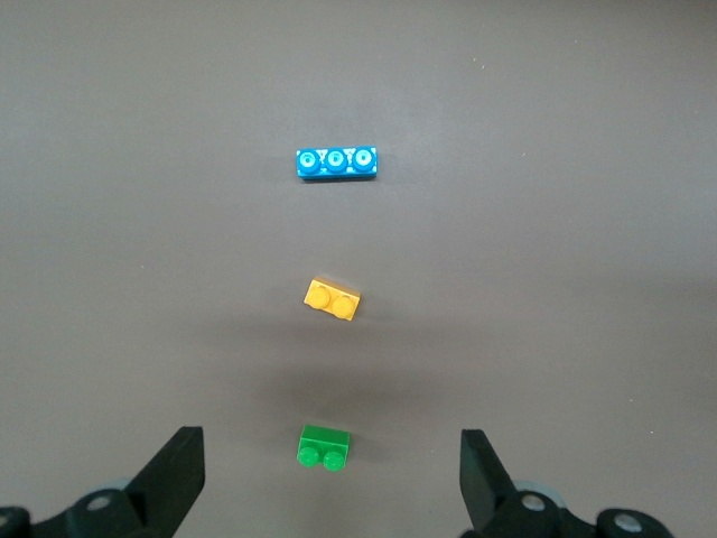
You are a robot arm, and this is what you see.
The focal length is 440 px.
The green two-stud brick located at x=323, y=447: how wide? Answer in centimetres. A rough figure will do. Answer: It measures about 7 cm.
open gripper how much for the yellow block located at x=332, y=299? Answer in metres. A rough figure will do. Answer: roughly 0.04 m
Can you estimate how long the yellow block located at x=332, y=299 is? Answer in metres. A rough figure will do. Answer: close to 0.06 m
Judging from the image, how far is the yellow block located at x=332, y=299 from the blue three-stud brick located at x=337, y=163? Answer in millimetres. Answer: I get 161 mm.
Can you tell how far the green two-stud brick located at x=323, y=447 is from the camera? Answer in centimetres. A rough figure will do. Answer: About 55 cm.
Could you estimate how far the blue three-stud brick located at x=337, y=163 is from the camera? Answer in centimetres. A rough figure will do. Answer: Somewhere near 50 cm.
